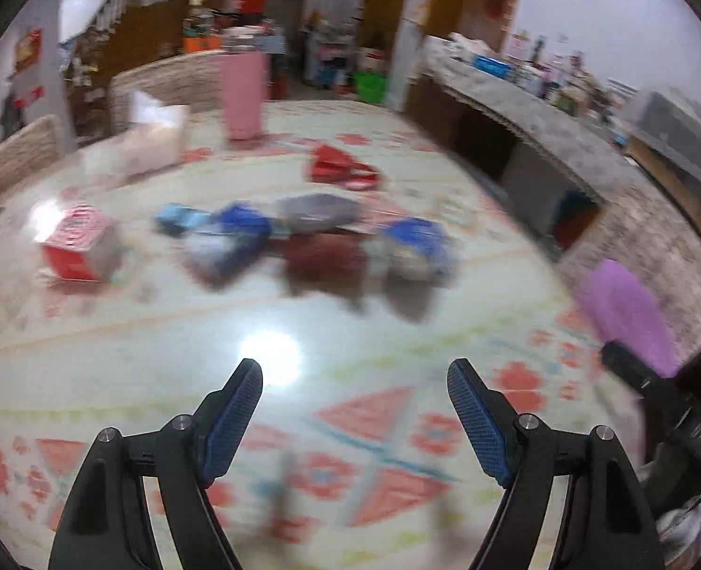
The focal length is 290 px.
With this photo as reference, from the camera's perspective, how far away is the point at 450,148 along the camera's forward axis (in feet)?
4.44

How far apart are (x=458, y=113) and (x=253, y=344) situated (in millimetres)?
1479

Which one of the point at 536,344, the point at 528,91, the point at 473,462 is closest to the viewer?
the point at 473,462

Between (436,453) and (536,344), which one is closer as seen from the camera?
(436,453)

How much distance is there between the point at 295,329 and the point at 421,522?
0.527 ft

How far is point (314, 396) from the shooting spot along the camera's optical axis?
0.18 metres

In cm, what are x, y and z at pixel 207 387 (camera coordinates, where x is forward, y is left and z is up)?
(16.9, 9.6, -6.9)

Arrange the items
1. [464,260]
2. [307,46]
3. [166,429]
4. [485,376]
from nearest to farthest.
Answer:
1. [166,429]
2. [485,376]
3. [464,260]
4. [307,46]

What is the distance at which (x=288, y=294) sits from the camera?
22.6cm

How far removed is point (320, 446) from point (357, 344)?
0.08 meters

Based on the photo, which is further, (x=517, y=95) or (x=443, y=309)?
(x=517, y=95)

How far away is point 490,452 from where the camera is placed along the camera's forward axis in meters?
0.07

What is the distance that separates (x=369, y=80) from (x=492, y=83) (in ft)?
6.51

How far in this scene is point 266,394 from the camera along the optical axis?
0.17 metres

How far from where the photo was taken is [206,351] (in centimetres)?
18.5

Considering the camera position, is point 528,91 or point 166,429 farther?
point 528,91

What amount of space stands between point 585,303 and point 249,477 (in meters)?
0.41

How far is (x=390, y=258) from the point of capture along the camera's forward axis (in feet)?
0.68

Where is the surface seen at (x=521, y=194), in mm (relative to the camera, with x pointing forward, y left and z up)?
(1540, -1079, 575)

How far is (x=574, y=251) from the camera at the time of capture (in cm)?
54.9

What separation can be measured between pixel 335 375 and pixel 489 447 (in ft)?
0.43

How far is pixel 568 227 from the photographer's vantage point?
1014 millimetres

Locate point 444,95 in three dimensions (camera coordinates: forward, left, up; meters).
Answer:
(1.241, -0.495, 1.008)
